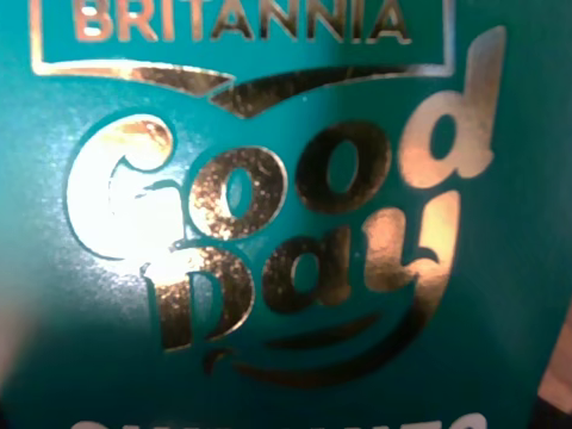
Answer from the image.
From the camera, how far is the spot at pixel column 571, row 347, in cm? 11.4
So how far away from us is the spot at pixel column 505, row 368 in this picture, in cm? 6.0
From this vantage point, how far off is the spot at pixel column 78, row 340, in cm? 4.9
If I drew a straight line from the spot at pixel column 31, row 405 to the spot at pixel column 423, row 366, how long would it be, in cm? 5.6
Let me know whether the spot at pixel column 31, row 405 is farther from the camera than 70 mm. no
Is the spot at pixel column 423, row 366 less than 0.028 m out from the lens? no
